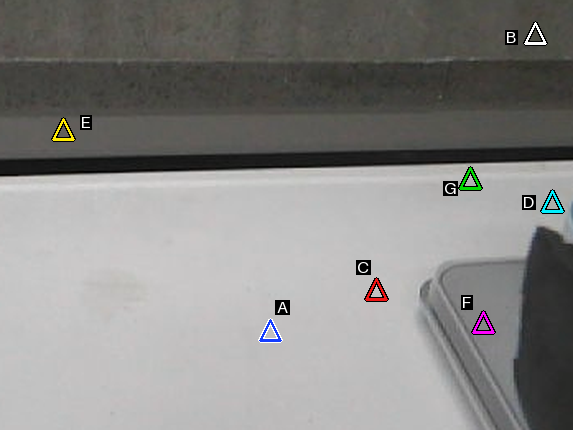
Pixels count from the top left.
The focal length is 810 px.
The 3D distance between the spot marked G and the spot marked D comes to 2.5 in.
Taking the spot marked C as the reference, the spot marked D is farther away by 4.2 in.
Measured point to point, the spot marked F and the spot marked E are 12.6 in apart.
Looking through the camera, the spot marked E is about 23.0 in away.
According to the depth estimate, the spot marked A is 19.6 in from the camera.
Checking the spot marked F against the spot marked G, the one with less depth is the spot marked F.
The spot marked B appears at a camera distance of 26.0 in.
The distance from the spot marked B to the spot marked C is 10.8 in.
